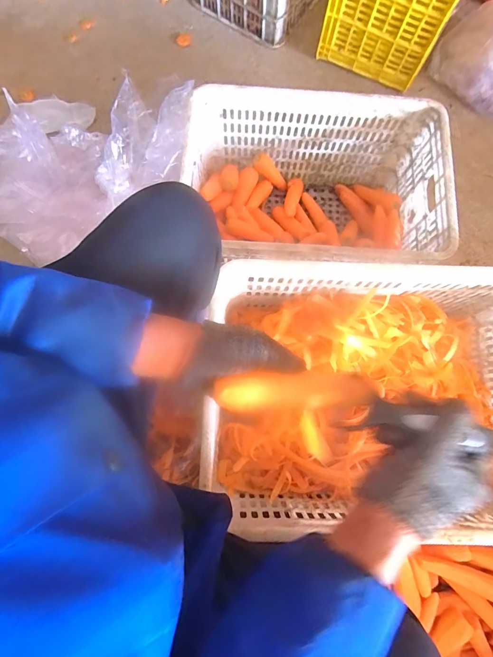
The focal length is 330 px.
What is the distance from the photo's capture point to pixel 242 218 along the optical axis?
0.817 meters

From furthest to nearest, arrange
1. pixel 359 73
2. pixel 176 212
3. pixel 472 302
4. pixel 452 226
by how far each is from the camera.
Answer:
pixel 359 73 → pixel 472 302 → pixel 452 226 → pixel 176 212

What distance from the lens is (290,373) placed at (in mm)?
346

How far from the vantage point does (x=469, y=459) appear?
0.281 m

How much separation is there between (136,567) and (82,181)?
797 millimetres

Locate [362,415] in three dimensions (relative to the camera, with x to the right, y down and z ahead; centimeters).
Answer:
(21.3, 16.0, 61.3)

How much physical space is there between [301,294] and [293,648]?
0.535 metres

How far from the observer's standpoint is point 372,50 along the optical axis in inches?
36.62

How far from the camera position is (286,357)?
1.136 feet

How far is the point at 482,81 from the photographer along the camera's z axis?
970 millimetres

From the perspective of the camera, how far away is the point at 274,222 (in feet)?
2.796

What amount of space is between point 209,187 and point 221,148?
0.312 ft

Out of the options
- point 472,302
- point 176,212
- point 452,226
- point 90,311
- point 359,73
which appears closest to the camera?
point 90,311

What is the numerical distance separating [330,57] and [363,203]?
49.0cm

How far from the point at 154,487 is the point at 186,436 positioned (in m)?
0.483

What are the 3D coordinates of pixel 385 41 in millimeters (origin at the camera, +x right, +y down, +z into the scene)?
(377, -777, 897)

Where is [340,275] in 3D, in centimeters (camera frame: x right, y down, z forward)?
(16.2, -9.1, 57.2)

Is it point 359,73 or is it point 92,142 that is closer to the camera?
point 92,142

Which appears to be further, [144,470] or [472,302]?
[472,302]

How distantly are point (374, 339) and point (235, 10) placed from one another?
107.6 centimetres

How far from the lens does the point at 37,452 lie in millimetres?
216

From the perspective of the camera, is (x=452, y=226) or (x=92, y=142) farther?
(x=92, y=142)

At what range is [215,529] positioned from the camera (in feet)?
1.159
